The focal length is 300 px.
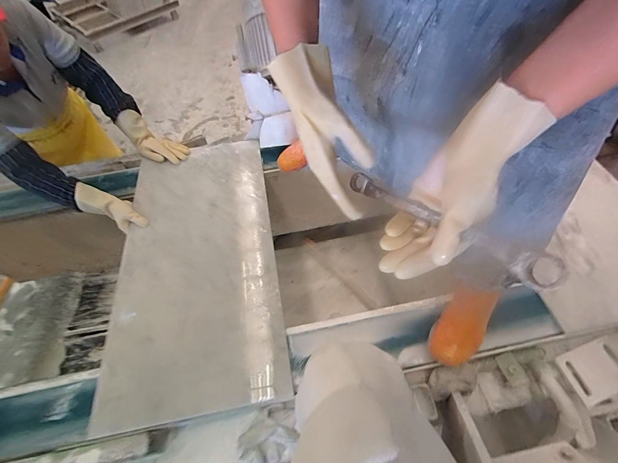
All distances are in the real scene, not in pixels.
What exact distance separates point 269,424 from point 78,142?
1.330 m

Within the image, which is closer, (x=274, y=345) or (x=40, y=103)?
(x=274, y=345)

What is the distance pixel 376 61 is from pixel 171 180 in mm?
743

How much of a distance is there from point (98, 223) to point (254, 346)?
82.6 centimetres

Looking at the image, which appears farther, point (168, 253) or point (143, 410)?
point (168, 253)

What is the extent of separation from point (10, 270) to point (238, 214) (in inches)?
34.56

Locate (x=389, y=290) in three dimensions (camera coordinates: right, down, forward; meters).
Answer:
(0.323, 0.238, 1.205)

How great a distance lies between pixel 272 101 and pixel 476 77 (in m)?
0.677

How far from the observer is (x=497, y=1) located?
365mm

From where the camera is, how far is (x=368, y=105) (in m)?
0.540

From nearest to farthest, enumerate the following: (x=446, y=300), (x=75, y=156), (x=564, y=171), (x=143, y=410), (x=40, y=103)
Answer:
(x=564, y=171) → (x=143, y=410) → (x=446, y=300) → (x=40, y=103) → (x=75, y=156)

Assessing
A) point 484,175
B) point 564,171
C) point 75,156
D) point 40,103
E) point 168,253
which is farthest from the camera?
point 75,156

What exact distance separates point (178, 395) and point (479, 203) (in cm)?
63.7

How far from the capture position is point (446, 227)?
28.2cm

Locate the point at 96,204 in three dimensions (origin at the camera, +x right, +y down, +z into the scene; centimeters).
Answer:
(-60.1, -7.6, 84.5)

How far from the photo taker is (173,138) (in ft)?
7.865

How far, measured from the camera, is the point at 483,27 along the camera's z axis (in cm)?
38.2

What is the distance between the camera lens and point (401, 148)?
559 mm

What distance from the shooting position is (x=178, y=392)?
601 millimetres

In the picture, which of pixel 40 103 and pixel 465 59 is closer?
pixel 465 59

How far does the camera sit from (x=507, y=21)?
36.0 cm

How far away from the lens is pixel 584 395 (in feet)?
2.055

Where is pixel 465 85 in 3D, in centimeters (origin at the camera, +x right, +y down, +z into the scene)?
(21.1, -19.7, 40.4)
